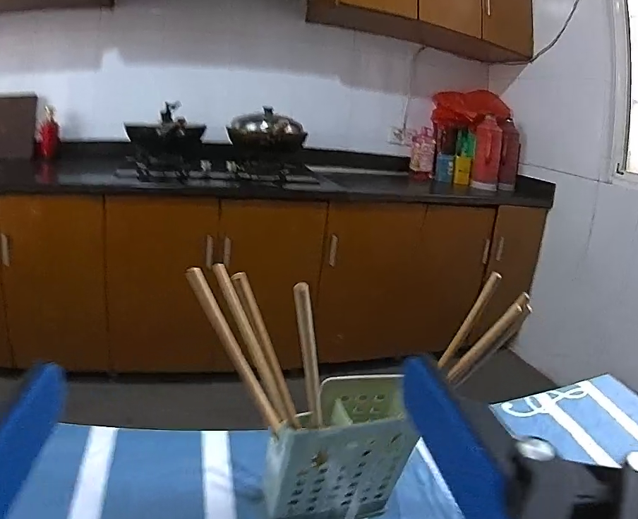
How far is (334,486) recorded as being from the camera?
0.358 meters

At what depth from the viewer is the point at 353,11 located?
160.2 cm

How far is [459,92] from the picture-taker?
221.8cm

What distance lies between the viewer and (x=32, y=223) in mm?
1184

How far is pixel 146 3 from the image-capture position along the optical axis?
5.129ft

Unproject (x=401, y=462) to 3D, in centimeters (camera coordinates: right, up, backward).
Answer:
(8.5, -18.8, -37.5)

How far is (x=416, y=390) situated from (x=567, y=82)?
219.1cm

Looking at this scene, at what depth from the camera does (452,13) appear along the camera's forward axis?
1684 mm

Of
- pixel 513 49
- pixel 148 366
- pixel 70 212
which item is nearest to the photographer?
pixel 70 212

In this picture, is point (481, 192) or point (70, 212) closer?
point (70, 212)

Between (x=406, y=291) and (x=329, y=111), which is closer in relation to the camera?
(x=406, y=291)

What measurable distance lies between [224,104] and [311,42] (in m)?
0.519

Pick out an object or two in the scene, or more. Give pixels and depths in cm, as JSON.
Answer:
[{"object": "holder", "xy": [341, 462], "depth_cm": 34.3}]

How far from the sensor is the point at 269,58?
1834 mm

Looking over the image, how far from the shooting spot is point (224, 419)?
1427mm

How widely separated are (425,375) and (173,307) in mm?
1447

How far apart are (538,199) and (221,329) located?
1975 millimetres

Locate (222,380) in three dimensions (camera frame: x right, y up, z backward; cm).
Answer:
(-36.7, -47.9, -164.4)
